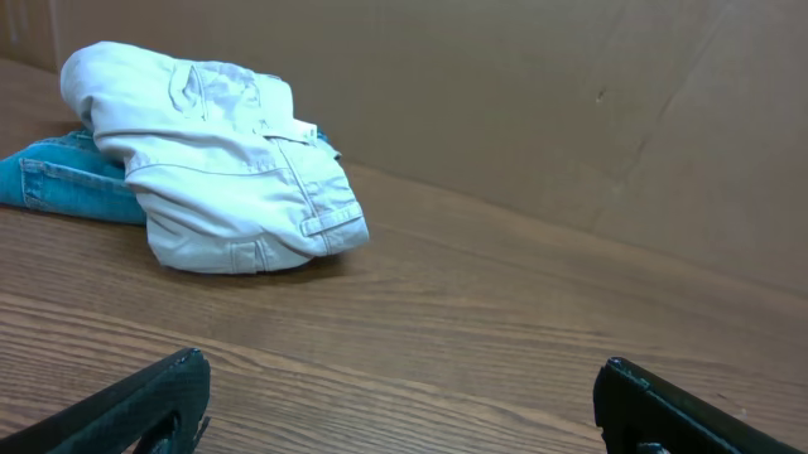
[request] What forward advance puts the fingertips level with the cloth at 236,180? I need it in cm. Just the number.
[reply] 23.0
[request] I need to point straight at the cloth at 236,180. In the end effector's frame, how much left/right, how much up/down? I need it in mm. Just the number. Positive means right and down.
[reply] -131, 34
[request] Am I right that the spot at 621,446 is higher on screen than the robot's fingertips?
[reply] no
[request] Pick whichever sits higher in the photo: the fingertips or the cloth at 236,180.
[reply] the cloth at 236,180
